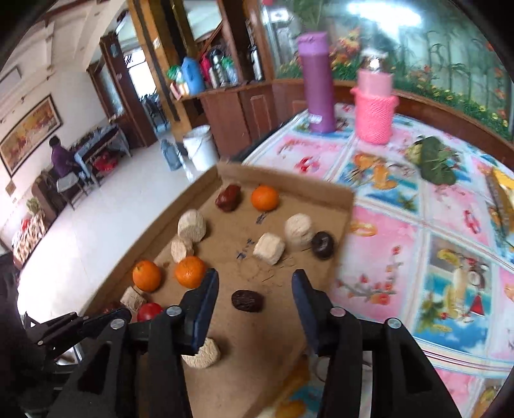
the dark date located at 248,301 width across: 3 cm
depth order the tray located at 283,347 vs the pink patterned cloth located at 402,257 - farther: The pink patterned cloth
more distant of the dark date located at 248,301 / the purple flask located at 316,84: The purple flask
the pink knit-covered bottle located at 376,106 distance to camera: 25 cm
